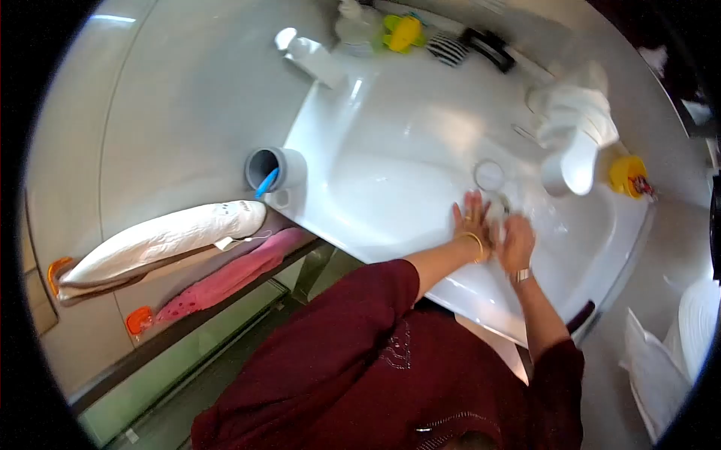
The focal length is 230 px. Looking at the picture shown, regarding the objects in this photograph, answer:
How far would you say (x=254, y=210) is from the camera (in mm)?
334

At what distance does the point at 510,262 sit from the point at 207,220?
49.8 cm

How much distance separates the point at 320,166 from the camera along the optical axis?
429 mm

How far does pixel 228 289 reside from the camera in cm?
41.4

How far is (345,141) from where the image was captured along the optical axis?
419mm

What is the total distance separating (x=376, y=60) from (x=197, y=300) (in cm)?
55.6

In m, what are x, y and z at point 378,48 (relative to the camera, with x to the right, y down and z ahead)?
(0.006, -0.322, 0.326)

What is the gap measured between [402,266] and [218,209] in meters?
0.269

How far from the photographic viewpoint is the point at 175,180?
1.099ft

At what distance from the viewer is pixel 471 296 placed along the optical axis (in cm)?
42.8

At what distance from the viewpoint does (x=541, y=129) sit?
0.200 meters

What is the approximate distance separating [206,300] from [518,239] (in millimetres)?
606

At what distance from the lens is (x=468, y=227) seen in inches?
18.53

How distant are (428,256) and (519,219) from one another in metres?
0.192

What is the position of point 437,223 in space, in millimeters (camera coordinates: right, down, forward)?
(137, -9, 495)

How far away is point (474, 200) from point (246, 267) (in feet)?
1.766

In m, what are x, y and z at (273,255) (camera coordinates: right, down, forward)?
(-0.260, 0.072, 0.555)

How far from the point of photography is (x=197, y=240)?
24.2 cm
